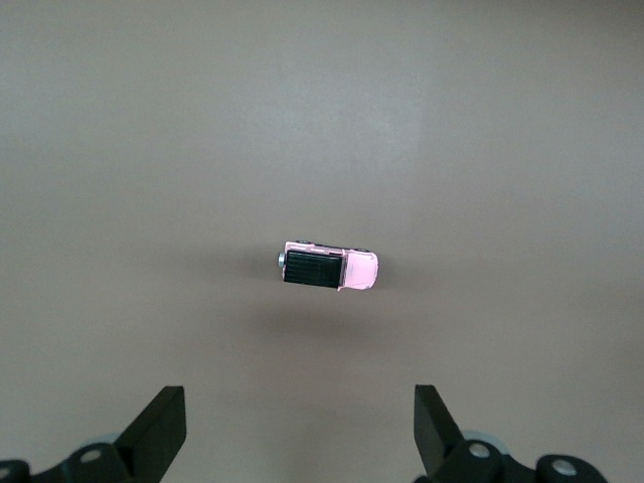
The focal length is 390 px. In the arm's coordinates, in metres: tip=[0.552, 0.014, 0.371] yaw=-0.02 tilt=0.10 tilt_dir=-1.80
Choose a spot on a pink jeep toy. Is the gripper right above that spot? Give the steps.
Pink jeep toy: at (309, 264)
Going straight down, the gripper lands at: (323, 238)
Offset right in the image ≈ -0.017 m
Offset up in the image ≈ -0.021 m
Image right, in the arm's axes = (cos(yaw), sin(yaw)) = (cos(-0.02), sin(-0.02)) = (1.000, -0.020)
Image up, in the arm's axes = (-sin(yaw), cos(yaw)) = (0.020, 1.000)
Move = offset right × image right + offset up × image up = -0.017 × (1.000, -0.020) + (-0.021) × (0.020, 1.000) = (-0.017, -0.021) m
Target = tip + move = (0.552, 0.014) + (-0.017, -0.021) = (0.535, -0.007) m
Length of the move = √((-0.017)² + (-0.021)²) = 0.027 m
Lined up (within 0.02 m)? 0.027 ≥ 0.02, so no
